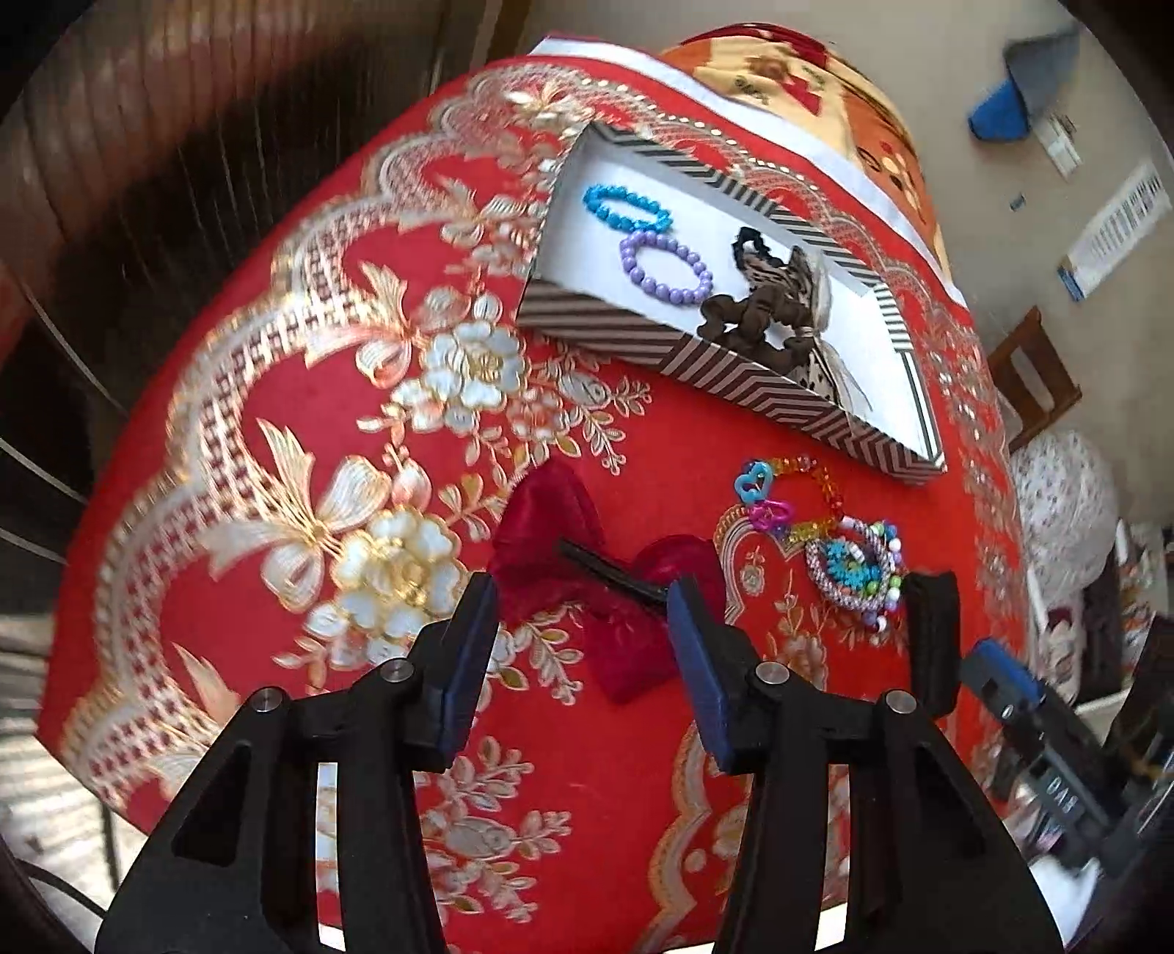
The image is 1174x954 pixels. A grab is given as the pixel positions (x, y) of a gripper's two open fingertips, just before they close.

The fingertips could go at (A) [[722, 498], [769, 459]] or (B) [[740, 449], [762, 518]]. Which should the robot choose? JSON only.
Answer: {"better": "A", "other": "slips"}

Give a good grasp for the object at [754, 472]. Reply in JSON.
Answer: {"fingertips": [[724, 465], [803, 506]]}

